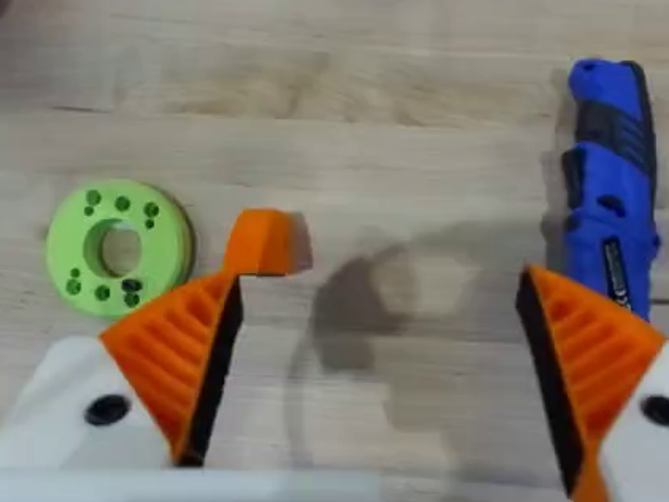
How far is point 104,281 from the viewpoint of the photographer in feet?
1.228

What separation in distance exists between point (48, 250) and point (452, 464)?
0.952ft

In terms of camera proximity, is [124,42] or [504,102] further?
[124,42]

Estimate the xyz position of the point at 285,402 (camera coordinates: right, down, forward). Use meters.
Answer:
(-0.031, 0.099, 0.379)

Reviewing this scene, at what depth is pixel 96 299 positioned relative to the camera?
1.231ft

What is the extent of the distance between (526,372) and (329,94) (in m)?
0.221

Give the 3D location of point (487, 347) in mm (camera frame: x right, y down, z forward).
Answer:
(98, 62, 367)

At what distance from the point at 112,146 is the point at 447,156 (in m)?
0.224

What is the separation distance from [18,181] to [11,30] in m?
0.105

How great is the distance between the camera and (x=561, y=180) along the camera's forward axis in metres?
0.367

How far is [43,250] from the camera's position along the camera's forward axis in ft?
1.321

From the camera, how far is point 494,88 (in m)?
0.375

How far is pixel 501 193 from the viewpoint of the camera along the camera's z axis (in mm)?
371

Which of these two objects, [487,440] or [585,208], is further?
[487,440]

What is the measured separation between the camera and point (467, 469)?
1.195 ft

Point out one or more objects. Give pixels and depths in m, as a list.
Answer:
- screwdriver (612, 177): 0.327 m

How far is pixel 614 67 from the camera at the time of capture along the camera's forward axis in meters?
0.333
